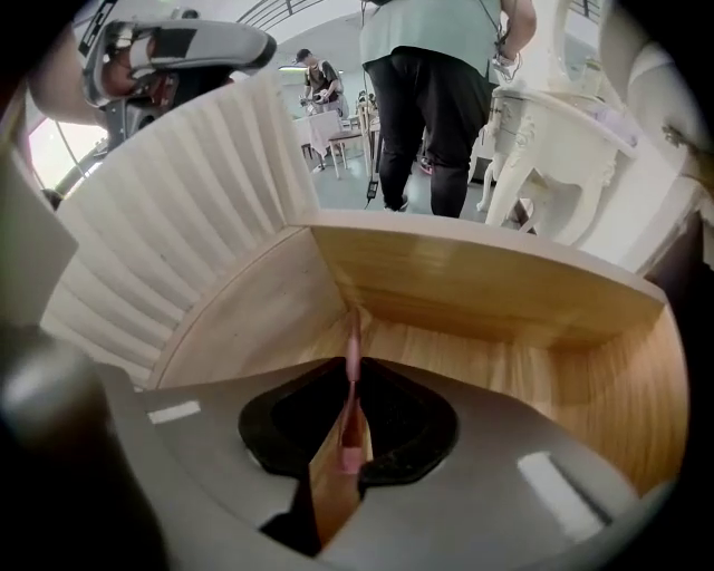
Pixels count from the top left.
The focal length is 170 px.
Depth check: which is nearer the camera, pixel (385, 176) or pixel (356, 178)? Pixel (385, 176).
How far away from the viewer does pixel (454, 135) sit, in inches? 16.8 inches.
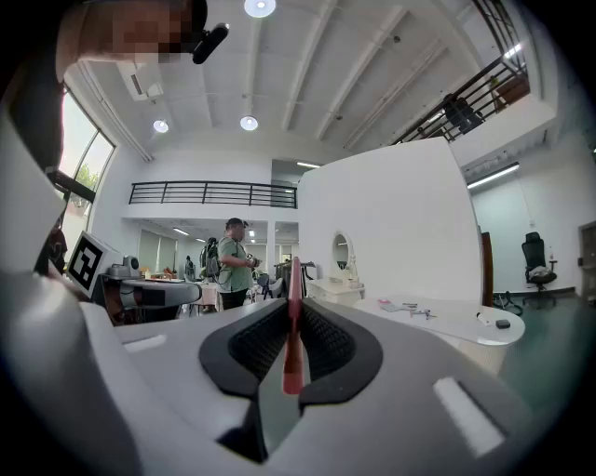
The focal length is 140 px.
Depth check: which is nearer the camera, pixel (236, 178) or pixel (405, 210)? Pixel (405, 210).
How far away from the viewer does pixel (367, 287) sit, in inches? 63.0 inches.
